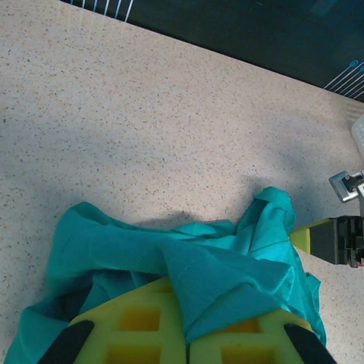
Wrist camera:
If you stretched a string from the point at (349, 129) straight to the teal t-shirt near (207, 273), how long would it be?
~75 centimetres
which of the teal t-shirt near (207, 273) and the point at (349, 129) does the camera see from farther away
The point at (349, 129)
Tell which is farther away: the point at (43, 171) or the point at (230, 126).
The point at (230, 126)
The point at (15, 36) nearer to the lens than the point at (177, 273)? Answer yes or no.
No
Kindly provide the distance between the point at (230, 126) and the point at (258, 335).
~49 centimetres
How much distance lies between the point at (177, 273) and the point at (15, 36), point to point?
~47 centimetres
